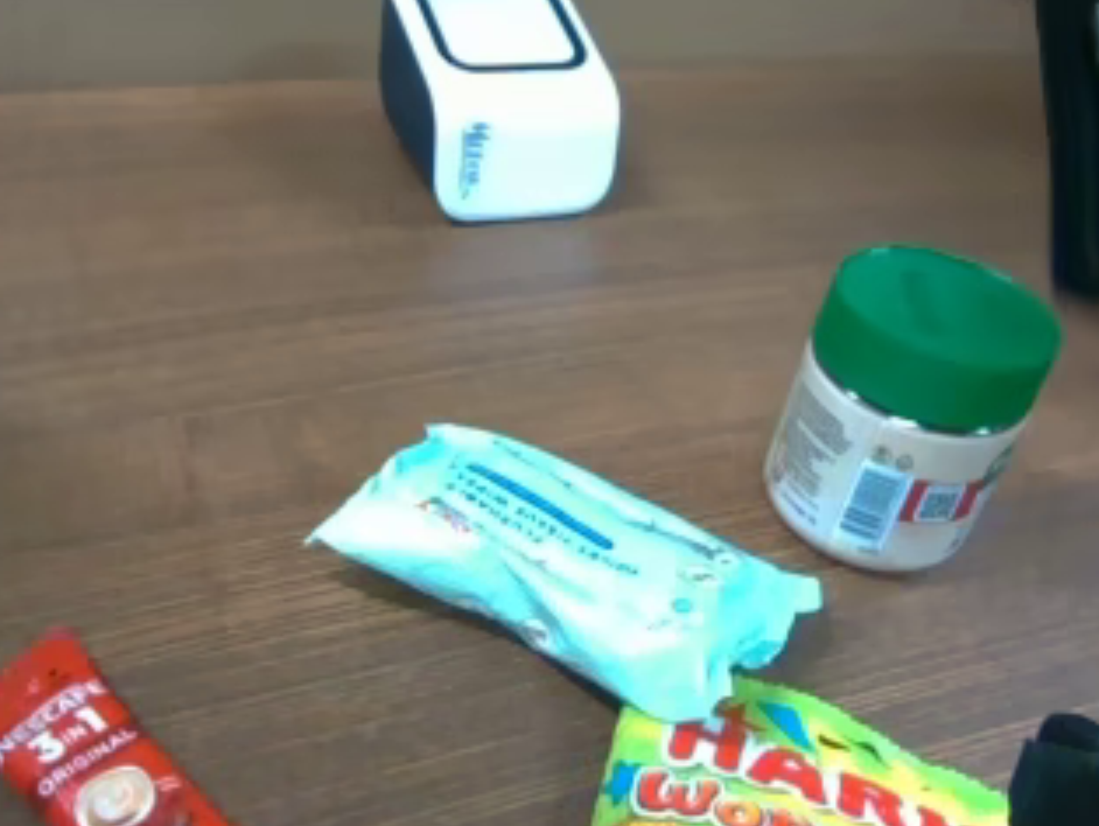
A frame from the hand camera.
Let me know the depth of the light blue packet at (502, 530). 322 mm
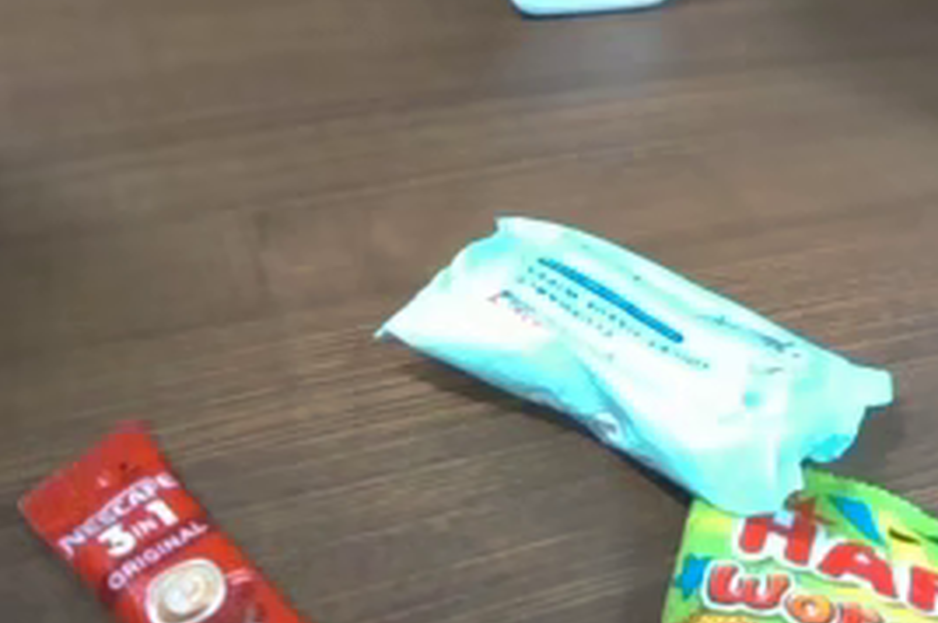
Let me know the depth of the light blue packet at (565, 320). 322 mm
